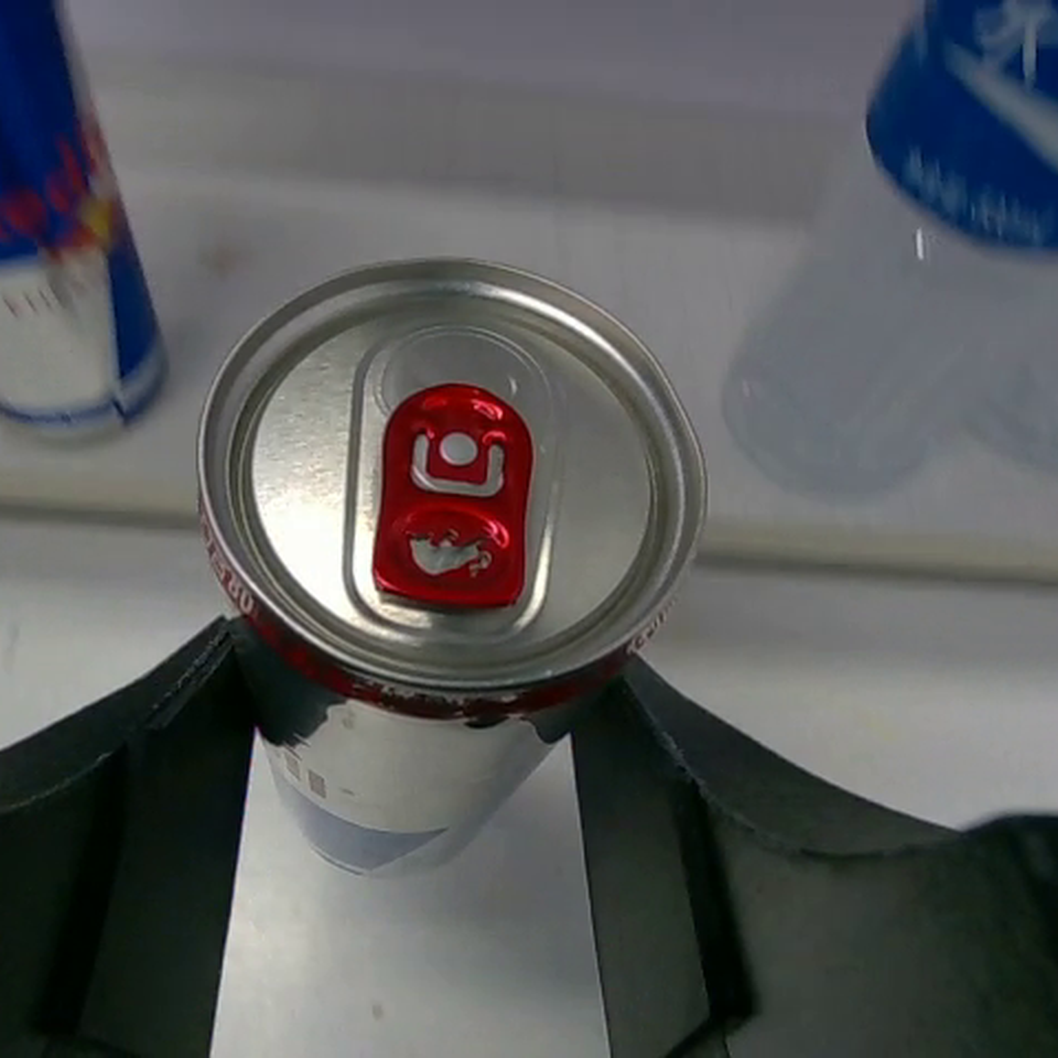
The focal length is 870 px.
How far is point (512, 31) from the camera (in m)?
0.41
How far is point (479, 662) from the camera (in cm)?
8.1
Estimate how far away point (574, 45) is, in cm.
42.1
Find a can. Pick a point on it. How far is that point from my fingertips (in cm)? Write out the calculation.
Where the fingertips would meet: pixel (423, 637), depth ≈ 14.9 cm
Can: pixel (452, 472), depth ≈ 8.8 cm
Forward = object depth - fingertip depth = 8.8 - 14.9 = -6.1 cm
Right of the fingertips ≈ 0.5 cm
Down from the fingertips ≈ -2.4 cm
Distance = √(forward² + right² + down²) = √((-6.1)² + 0.5² + (-2.4)²) = 6.6 cm
